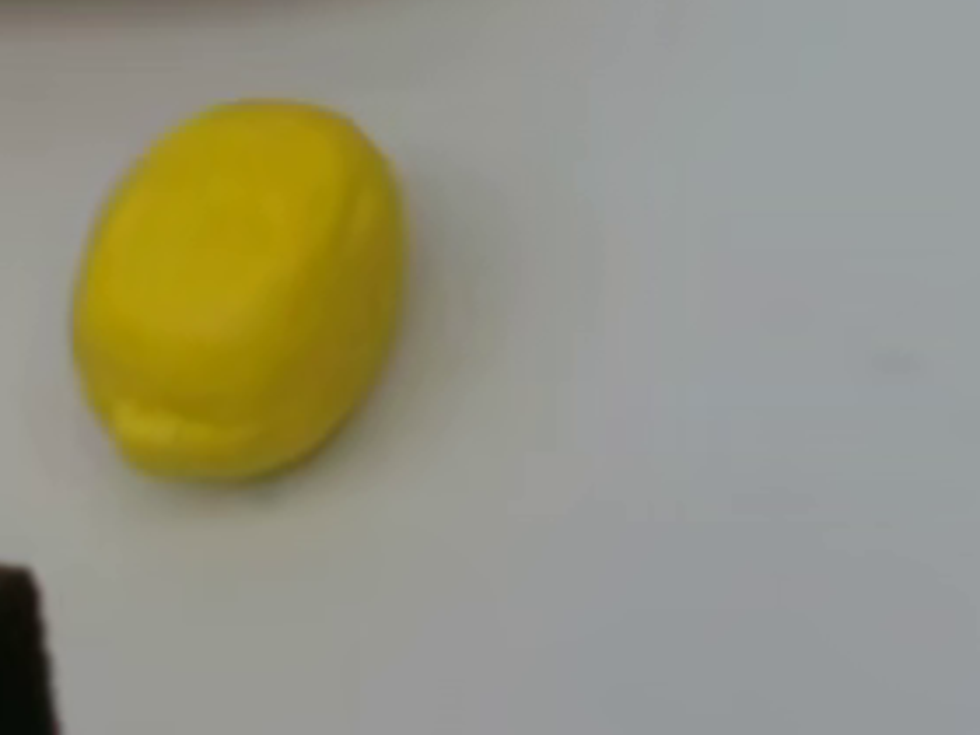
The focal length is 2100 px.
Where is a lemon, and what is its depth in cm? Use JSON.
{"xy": [246, 260], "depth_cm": 40.9}
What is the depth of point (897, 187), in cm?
48.9
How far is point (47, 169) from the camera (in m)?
0.498
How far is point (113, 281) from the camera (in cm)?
40.5
